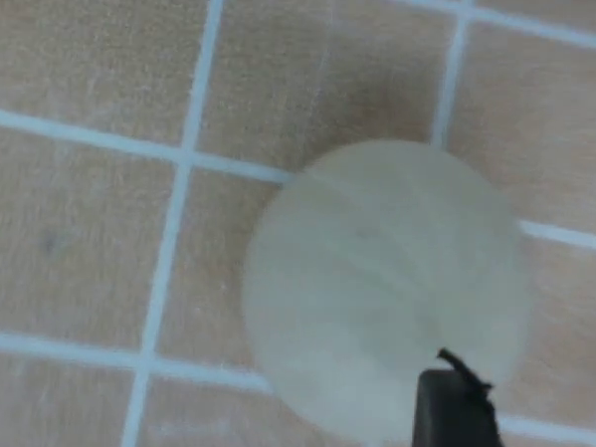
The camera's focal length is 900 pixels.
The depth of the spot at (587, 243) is 18.5 centimeters.
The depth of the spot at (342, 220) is 15.0 centimeters.
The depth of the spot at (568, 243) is 18.4 centimeters.
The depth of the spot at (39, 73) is 16.0 centimeters.
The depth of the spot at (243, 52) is 16.7 centimeters.
